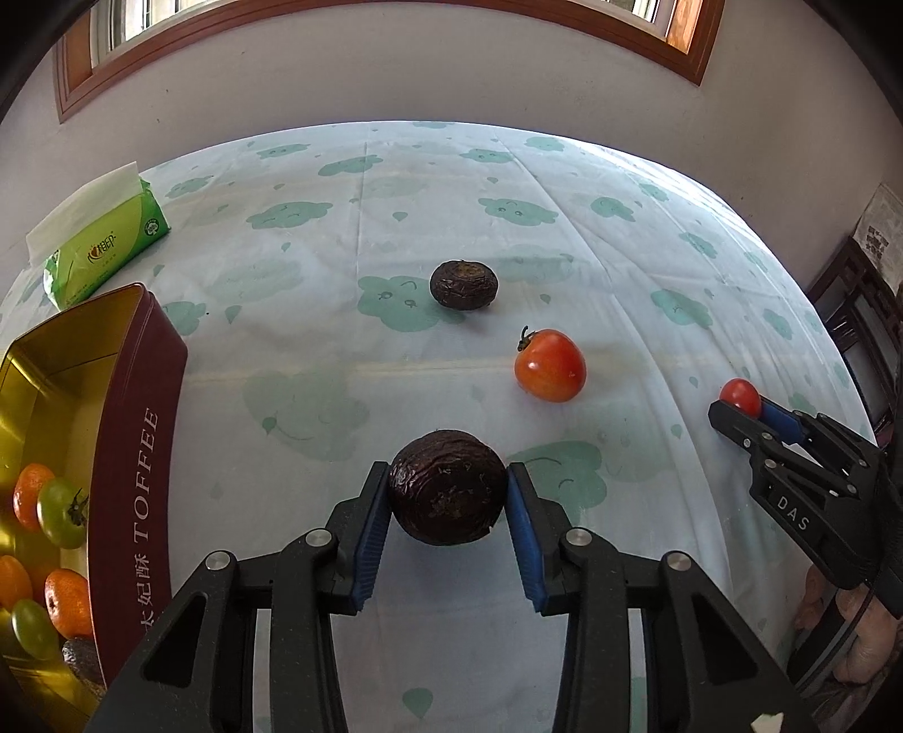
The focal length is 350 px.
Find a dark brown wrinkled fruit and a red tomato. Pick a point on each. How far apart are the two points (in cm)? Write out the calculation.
Dark brown wrinkled fruit: pixel (446, 479), depth ≈ 10.0 cm
Red tomato: pixel (550, 367), depth ≈ 14.6 cm
Gap across the image ≈ 5.7 cm
Depth gap = 14.6 - 10.0 = 4.6 cm
Total distance = sqrt(gap across the image^2 + depth gap^2) = sqrt(5.7^2 + 4.6^2) = 7.3 cm
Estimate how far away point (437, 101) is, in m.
0.520
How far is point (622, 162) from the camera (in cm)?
40.9
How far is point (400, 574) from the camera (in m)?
0.117
